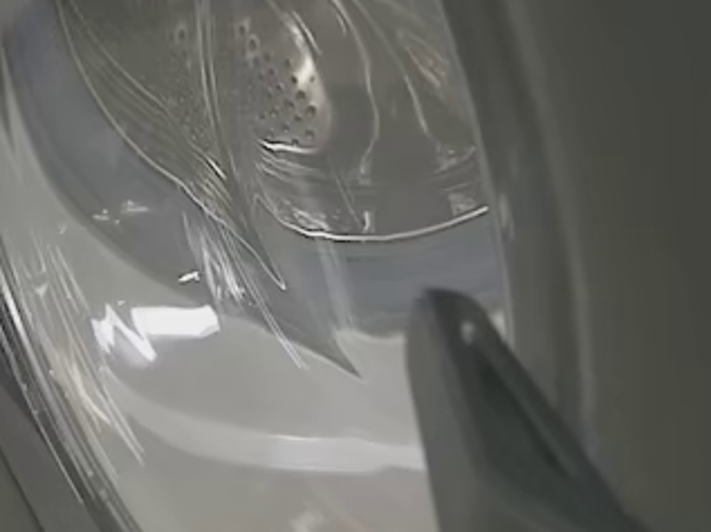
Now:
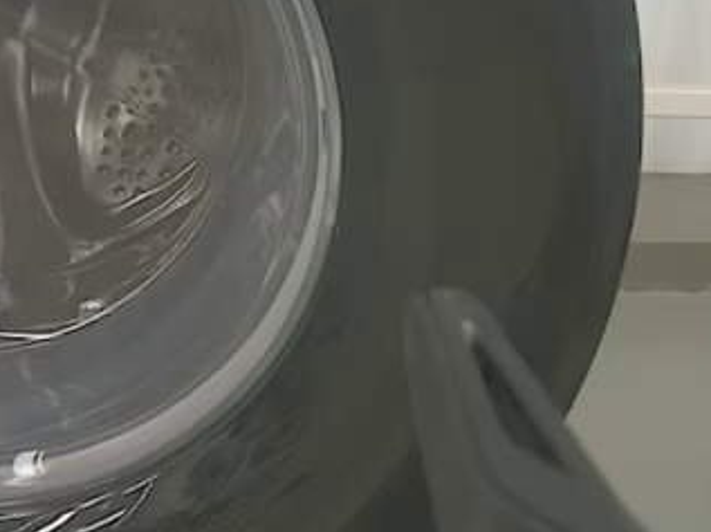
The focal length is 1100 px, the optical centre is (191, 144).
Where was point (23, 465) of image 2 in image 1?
hidden
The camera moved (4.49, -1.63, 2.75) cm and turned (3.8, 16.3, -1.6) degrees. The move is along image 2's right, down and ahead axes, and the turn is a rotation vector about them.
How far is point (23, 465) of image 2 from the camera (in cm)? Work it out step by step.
In image 1: hidden, so can't triangulate
Depth by eye ≈ 47.7 cm
